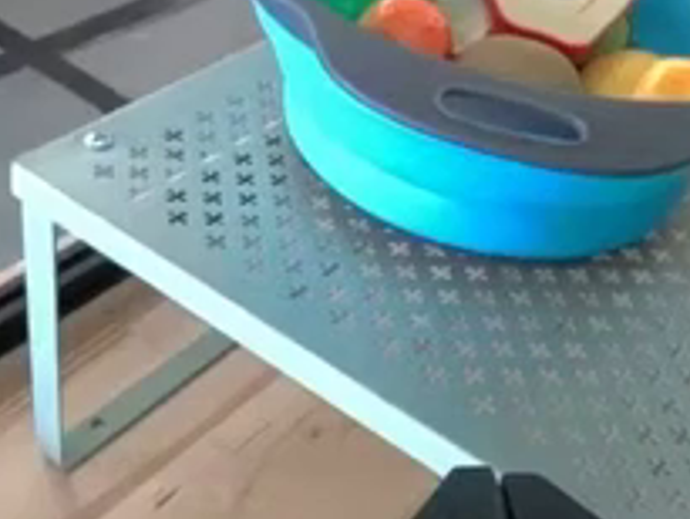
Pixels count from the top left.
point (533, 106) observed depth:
10.0 in.
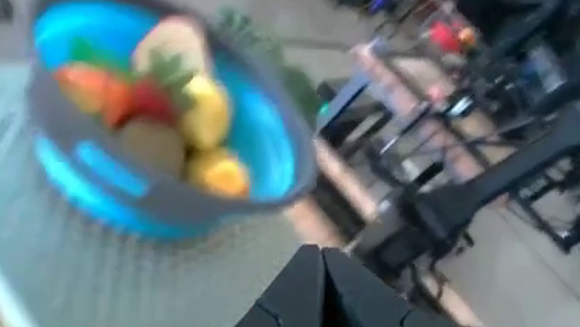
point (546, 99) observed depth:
13.0 in.
